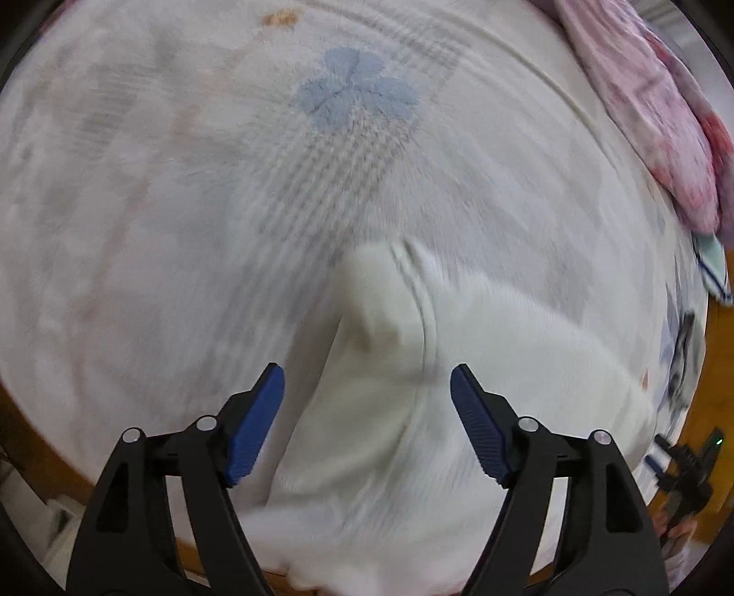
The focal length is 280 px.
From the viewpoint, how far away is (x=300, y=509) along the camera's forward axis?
125mm

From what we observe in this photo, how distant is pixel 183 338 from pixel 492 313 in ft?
0.605

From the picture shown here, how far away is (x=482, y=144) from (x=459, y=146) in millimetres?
24

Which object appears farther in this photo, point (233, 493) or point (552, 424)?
point (552, 424)

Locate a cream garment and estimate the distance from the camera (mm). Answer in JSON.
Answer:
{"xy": [436, 409], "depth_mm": 150}

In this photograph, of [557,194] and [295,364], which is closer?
[295,364]

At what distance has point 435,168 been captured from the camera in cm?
16.9

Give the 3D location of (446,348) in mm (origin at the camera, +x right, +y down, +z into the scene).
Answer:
(43, 29, 152)

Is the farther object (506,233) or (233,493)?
(506,233)

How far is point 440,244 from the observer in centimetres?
16.3

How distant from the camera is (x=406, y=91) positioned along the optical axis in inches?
6.61

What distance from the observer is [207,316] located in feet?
0.443

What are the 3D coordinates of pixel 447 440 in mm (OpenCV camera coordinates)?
(48, 89, 152)

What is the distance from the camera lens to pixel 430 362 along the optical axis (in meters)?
0.148

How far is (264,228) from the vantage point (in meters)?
0.144

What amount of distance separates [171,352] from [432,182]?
0.189m

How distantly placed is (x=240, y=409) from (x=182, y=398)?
0.268 feet

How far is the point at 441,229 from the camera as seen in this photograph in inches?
6.50
